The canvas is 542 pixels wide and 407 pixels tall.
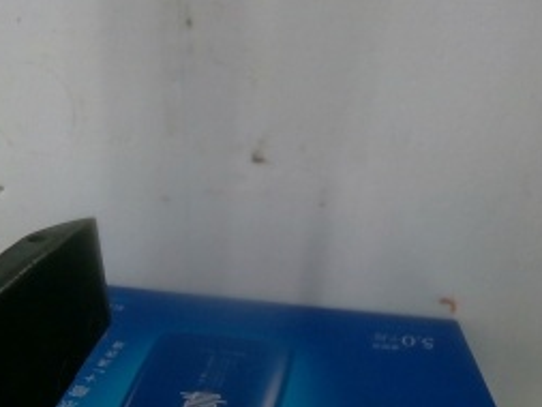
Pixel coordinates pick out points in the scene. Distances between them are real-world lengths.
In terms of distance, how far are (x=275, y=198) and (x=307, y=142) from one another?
0.035m

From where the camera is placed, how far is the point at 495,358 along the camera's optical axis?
26.5 centimetres

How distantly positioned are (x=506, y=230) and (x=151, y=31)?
0.699 feet

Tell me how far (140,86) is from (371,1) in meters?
0.125

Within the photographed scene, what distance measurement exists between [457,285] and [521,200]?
0.058 metres

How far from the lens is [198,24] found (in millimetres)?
237

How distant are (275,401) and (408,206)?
123 mm

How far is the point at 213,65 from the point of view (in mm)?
241

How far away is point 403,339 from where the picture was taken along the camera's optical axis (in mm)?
238

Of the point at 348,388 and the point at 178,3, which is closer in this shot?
the point at 348,388

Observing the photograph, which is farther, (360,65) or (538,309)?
(538,309)

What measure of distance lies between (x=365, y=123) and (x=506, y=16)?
0.267 feet

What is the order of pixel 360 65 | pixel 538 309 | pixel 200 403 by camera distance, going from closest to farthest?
pixel 200 403
pixel 360 65
pixel 538 309

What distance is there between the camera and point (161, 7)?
0.237 metres

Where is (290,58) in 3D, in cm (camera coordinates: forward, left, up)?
(23.5, -1.0, 7.2)

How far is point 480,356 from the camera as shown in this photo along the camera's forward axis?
0.266 metres

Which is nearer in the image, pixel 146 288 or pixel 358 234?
pixel 358 234

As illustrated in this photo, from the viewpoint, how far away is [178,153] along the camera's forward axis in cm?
25.6

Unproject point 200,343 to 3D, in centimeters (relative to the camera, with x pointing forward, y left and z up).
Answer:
(22.6, 3.4, -6.9)

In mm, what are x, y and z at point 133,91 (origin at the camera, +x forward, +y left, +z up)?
(250, 72, 59)

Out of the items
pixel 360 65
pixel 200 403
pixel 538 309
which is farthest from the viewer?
pixel 538 309

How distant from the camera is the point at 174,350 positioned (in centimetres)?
22.0

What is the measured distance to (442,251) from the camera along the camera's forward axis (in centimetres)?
25.2
